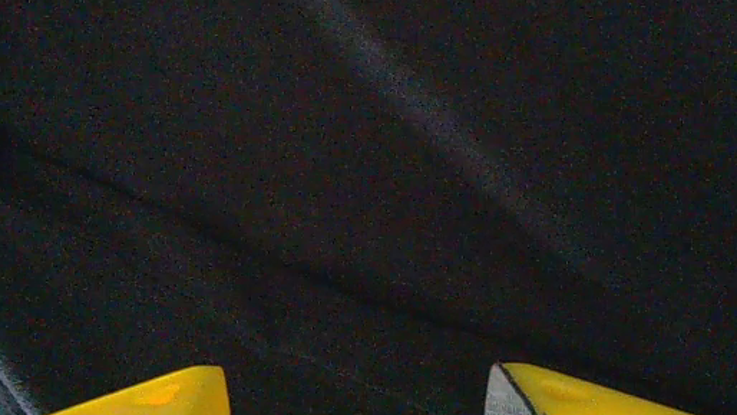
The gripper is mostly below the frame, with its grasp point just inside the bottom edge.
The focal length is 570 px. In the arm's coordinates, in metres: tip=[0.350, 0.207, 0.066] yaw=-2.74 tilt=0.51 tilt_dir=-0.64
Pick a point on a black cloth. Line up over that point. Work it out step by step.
Black cloth: pixel (350, 122)
Where the gripper would land: (407, 323)
Gap right in the image ~ -0.013 m
Gap up in the image ~ 0.049 m
Image right, in the arm's axes = (cos(yaw), sin(yaw)) = (cos(-2.74), sin(-2.74)) = (-0.920, -0.391)
Image up, in the arm's axes = (-sin(yaw), cos(yaw)) = (0.391, -0.920)
Move = gap right * image right + gap up * image up = -0.013 * (-0.920, -0.391) + 0.049 * (0.391, -0.920) = (0.031, -0.040) m
Goal = tip + move = (0.350, 0.207) + (0.031, -0.040) = (0.381, 0.167) m
Distance to move = sqrt(0.031**2 + (-0.040)**2) = 0.051 m
Lined up to begin with (within 0.02 m)? 0.051 >= 0.02, so no
